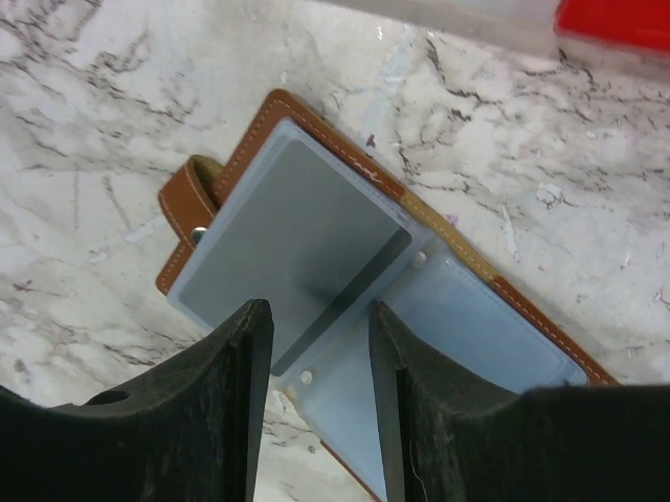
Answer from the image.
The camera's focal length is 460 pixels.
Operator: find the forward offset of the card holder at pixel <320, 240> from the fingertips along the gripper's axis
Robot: 2.7 cm
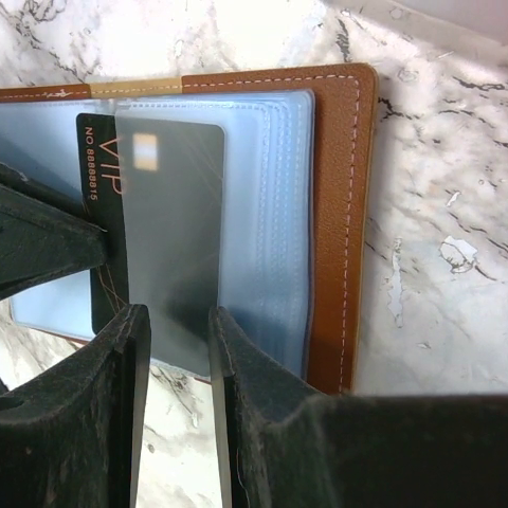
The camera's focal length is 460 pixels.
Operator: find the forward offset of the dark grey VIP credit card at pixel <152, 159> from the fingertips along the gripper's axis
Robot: 3.3 cm
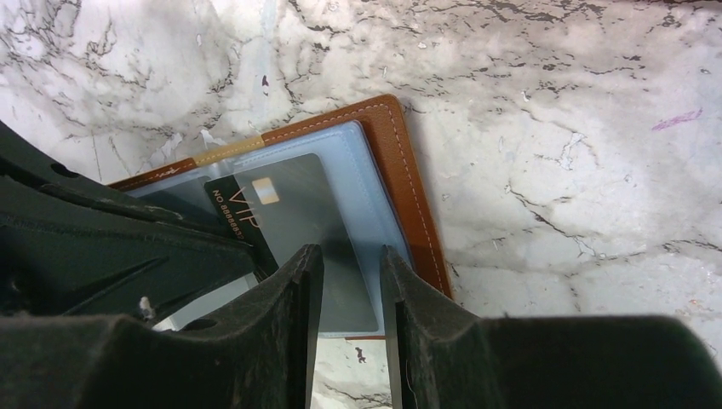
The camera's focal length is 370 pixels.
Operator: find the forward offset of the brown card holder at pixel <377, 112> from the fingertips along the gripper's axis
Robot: 3.2 cm
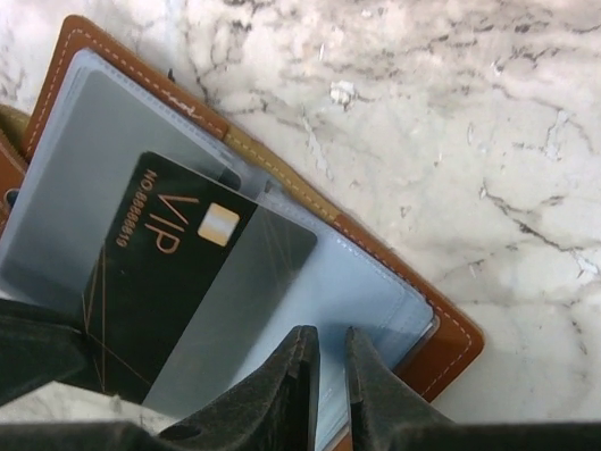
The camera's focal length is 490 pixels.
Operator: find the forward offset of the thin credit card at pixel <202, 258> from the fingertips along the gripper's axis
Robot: 1.6 cm
